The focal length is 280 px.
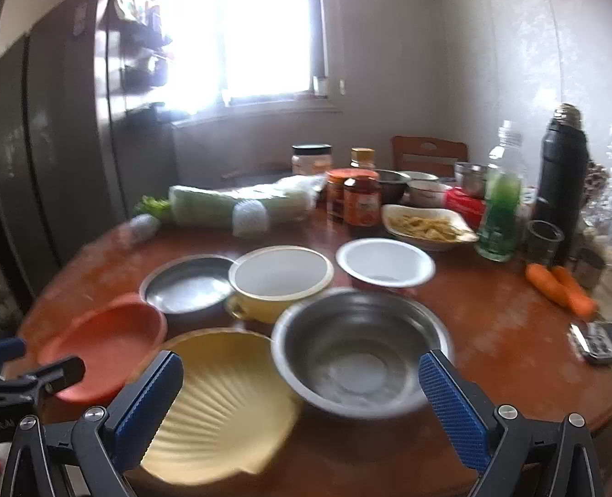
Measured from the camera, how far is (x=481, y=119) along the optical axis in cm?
103.0

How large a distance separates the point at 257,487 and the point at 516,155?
512 millimetres

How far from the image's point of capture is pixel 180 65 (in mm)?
1265

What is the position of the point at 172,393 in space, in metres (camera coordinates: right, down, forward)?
(-0.052, 0.055, 0.089)

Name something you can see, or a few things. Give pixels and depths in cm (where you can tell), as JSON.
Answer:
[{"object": "steel bowl", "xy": [361, 354], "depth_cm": 24.8}, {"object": "dark flask", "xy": [560, 173]}, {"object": "white bowl", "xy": [385, 264], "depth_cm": 35.4}]

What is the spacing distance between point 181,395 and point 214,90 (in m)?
1.562

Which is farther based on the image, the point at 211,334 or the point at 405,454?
the point at 211,334

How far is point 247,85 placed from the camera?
1.374m

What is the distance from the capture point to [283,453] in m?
0.163

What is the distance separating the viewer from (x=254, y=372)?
0.223 m

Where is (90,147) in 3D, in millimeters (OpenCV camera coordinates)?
(-776, -389, 757)

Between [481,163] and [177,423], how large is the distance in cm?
143.2

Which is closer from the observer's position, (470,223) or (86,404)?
(86,404)

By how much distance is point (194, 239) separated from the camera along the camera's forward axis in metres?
0.514

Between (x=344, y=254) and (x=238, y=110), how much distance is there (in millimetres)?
1336

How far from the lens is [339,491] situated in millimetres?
134

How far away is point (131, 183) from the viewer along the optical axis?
3.222ft

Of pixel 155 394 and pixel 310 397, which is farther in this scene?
pixel 310 397
